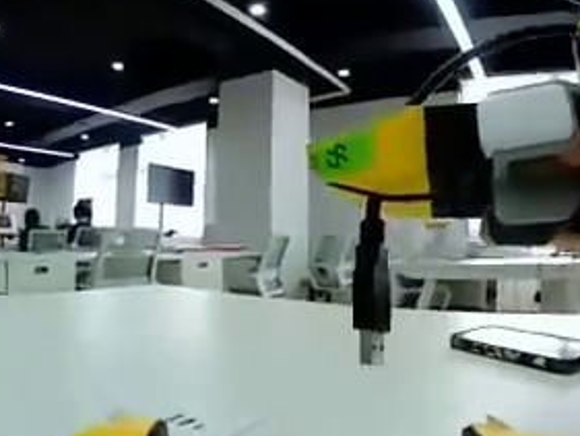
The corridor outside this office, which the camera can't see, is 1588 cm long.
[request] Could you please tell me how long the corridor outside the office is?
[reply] The corridor outside the office is 1588 cm long.
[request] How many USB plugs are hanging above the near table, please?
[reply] There is one USB plug hanging above the table.
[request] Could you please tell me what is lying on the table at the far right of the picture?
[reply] A smartphone
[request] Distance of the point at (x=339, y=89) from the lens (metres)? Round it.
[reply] 5.2 m
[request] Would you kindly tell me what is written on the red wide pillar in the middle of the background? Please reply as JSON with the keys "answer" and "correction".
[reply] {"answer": null, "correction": "The pillar is white rather than red, and no writing can be seen on it."}
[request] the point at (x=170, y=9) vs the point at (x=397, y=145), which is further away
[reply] the point at (x=170, y=9)
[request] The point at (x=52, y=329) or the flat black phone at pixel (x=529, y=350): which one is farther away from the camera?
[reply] the point at (x=52, y=329)
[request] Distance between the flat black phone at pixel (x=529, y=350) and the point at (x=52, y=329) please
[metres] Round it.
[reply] 0.5 m
